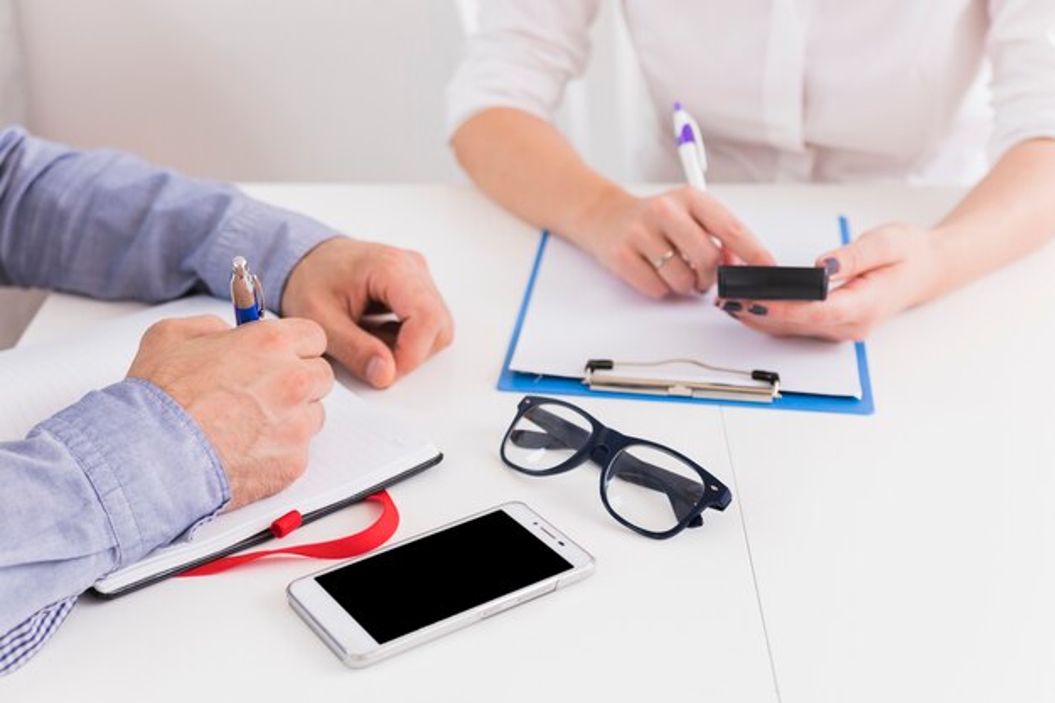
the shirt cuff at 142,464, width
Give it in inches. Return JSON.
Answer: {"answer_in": 3.5}
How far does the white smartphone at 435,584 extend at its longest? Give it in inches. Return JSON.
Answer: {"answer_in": 5.6}
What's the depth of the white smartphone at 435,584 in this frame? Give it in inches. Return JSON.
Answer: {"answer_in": 37.6}
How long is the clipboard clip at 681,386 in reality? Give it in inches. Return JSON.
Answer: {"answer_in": 4.7}
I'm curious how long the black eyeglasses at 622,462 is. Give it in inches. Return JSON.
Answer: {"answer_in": 5.1}
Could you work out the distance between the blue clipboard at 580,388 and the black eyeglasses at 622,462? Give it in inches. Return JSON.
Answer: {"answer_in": 3.9}
